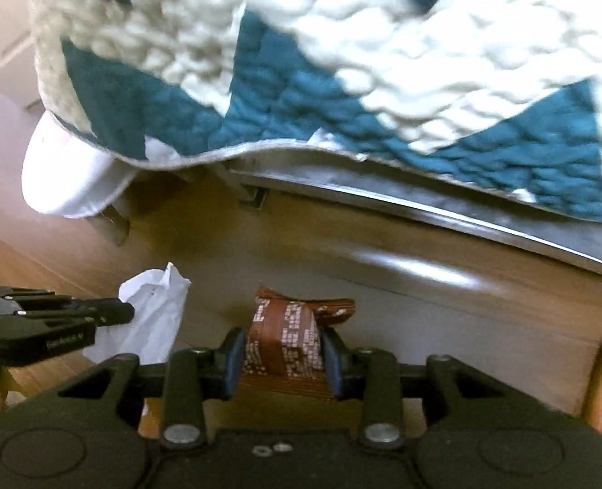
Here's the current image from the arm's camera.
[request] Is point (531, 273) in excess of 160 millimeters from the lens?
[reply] Yes.
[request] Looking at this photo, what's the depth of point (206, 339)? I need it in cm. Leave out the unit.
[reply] 43.4
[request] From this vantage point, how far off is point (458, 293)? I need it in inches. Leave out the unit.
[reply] 14.8
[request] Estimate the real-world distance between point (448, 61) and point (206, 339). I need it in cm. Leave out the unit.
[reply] 42.2
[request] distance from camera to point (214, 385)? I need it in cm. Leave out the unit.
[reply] 9.3
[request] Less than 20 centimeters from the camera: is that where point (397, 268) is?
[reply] No.
